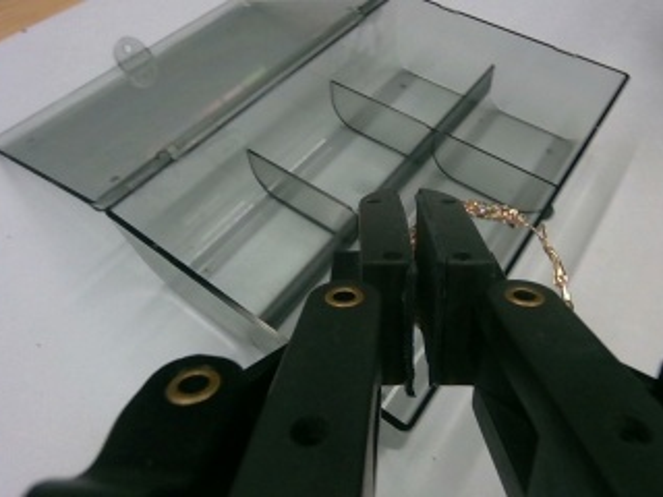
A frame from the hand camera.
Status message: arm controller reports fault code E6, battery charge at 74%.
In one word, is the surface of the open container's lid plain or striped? Plain
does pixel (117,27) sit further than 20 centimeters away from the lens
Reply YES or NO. YES
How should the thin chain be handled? Gently, without snagging or pulling it.
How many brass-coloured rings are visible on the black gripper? There are three brass-coloured rings visible on the gripper.
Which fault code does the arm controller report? The arm controller reports fault code E6.
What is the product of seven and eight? The product of seven and eight is fifty-six.
